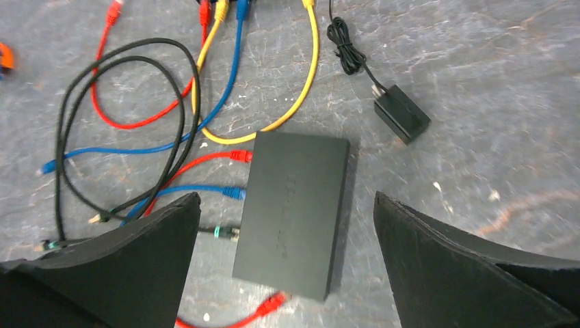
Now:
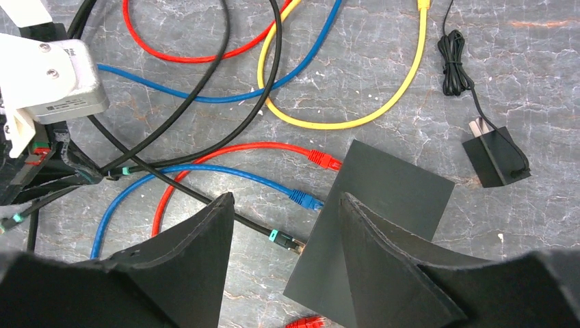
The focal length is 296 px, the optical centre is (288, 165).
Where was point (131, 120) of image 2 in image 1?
[116, 183]
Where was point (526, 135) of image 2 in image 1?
[433, 83]
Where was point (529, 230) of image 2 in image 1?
[462, 171]
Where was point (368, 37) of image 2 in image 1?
[273, 51]
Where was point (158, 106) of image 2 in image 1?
[132, 165]
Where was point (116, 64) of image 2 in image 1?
[98, 144]
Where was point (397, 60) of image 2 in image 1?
[301, 60]
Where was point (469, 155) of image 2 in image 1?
[383, 120]
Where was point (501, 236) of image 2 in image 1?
[436, 184]
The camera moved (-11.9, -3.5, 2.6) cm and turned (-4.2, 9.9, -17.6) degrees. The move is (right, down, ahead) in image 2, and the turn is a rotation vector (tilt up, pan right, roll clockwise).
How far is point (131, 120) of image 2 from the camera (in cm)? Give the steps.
Same point in image 1: (116, 183)
Lens distortion: small
Without the rotation = (116, 183) rotated by (4.2, -9.9, 17.6) degrees = (45, 94)
Shift in x = 45 - 131 = -86 px
Pixels from centre = 45 - 288 = -243 px
Depth = (focal length · move right - pixels from centre · move ahead) / shift = (296 · (-11.9) - (-243) · 2.6) / (-86) = (-3522.4 - (-631.8)) / (-86) = -2890.6 / (-86) = 33.6 cm
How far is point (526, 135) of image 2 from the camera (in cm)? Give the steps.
Same point in image 1: (433, 83)
Lens distortion: small
Without the rotation = (433, 83) rotated by (4.2, -9.9, 17.6) degrees = (396, 104)
Shift in x = 396 - 526 = -130 px
Pixels from centre = 396 - 288 = 108 px
Depth = (focal length · move right - pixels from centre · move ahead) / shift = (296 · (-11.9) - 108 · 2.6) / (-130) = (-3522.4 - 280.8) / (-130) = -3803.2 / (-130) = 29.3 cm
